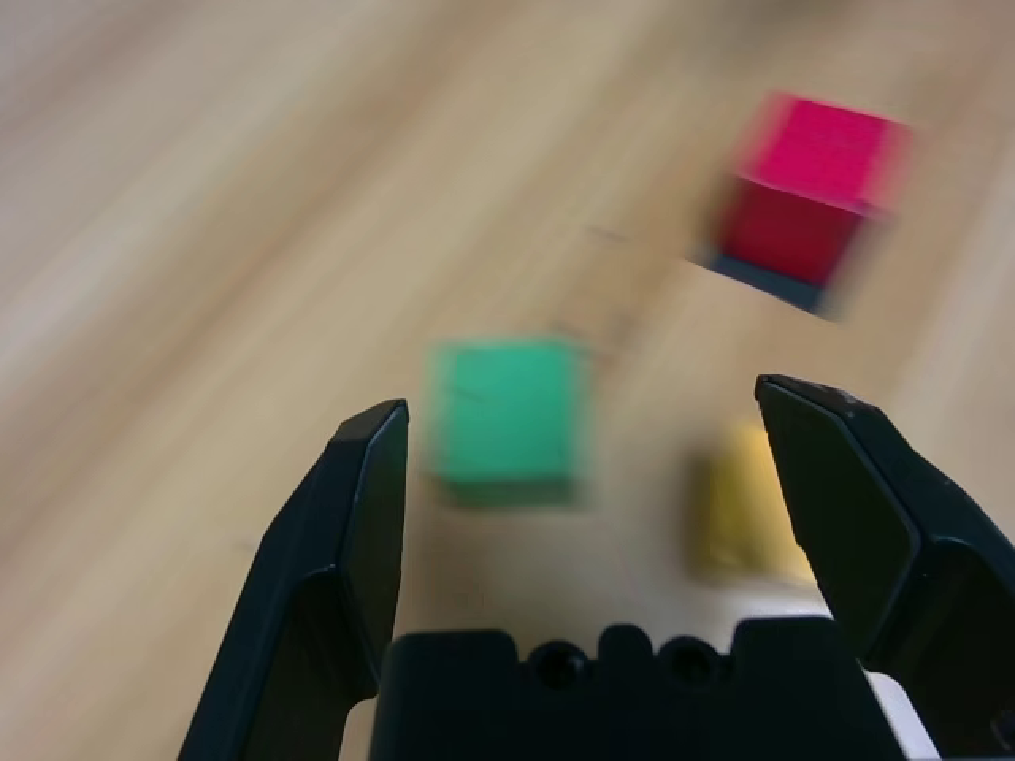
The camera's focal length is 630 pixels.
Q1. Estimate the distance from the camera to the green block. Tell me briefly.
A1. I'd estimate 17.3 cm.

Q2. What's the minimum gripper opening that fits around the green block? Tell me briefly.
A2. 3.9 cm or so.

